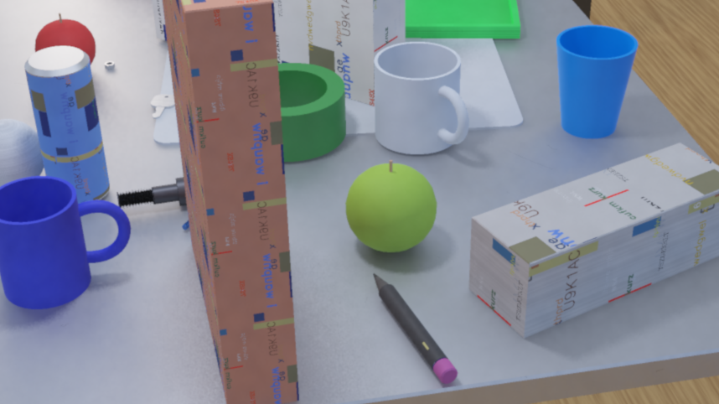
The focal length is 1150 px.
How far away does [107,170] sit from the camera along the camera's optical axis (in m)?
1.064

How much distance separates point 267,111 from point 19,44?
2.345 feet

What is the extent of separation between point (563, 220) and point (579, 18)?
53.1 centimetres

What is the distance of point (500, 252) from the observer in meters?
0.844

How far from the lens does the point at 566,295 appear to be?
853mm

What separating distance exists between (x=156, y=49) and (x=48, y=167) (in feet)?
1.051

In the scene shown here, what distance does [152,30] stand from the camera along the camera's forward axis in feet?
4.338

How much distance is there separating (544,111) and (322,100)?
231 millimetres

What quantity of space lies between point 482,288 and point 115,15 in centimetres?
67.4

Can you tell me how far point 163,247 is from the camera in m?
0.959

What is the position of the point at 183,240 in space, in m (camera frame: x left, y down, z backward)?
(0.147, 0.033, -0.966)

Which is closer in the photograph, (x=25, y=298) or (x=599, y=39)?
(x=25, y=298)

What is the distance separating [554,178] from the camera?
1.037 m

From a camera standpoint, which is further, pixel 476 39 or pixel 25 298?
pixel 476 39

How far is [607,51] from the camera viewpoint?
110.4cm

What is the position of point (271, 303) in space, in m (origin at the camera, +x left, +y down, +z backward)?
(0.057, 0.066, -0.749)

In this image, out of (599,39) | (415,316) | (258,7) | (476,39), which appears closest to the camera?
(258,7)

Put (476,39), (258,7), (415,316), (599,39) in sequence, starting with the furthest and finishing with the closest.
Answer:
(476,39) → (599,39) → (415,316) → (258,7)

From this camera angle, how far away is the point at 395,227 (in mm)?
907

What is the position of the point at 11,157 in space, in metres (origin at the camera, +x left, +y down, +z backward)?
(0.301, -0.038, -0.997)

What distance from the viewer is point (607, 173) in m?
0.913

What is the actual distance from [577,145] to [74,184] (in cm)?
46.2

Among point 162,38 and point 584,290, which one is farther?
point 162,38
